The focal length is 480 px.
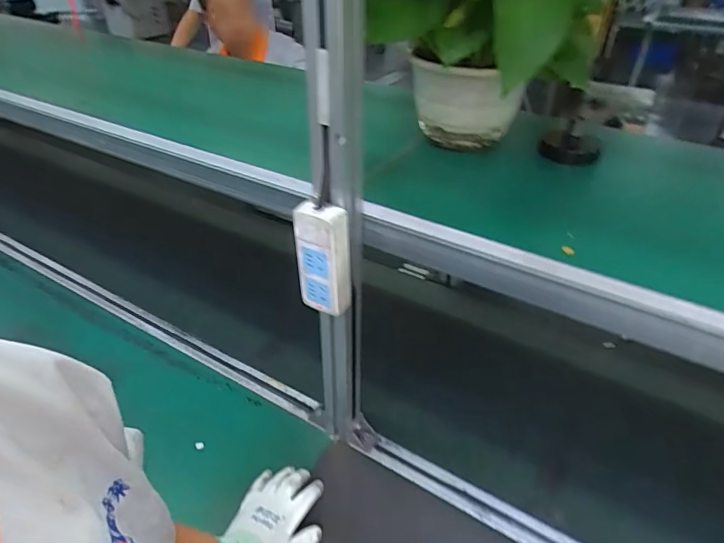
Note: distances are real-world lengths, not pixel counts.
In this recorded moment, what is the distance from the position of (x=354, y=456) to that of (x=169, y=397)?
35.6 cm

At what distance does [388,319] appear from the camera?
1.021 metres

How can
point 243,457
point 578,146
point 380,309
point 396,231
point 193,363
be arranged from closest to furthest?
point 396,231 < point 578,146 < point 243,457 < point 193,363 < point 380,309

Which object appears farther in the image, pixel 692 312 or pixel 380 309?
pixel 380 309

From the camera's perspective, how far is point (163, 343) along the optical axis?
96.5 cm

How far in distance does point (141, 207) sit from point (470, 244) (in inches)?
50.22

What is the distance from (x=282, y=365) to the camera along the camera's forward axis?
98.5cm

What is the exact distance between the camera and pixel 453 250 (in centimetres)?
52.4

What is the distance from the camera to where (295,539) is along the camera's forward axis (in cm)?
62.1

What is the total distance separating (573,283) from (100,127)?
2.440 feet

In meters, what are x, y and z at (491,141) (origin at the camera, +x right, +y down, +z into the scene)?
(0.180, -0.180, 0.665)

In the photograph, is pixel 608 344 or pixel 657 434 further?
pixel 608 344

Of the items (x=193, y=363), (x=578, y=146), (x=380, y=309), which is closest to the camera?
(x=578, y=146)

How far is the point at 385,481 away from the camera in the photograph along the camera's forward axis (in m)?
0.722

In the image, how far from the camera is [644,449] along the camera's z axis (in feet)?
2.592

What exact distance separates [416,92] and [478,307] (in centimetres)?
56.2

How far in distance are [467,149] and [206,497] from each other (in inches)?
25.04

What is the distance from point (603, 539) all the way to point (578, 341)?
1.375 feet

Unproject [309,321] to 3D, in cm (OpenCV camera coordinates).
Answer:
(-10.5, 9.9, 95.6)

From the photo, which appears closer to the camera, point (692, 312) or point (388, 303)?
point (692, 312)

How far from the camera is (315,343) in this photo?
0.962m

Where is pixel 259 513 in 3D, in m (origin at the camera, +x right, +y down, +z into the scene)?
(-0.136, 0.320, 0.635)

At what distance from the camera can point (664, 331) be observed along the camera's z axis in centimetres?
43.9
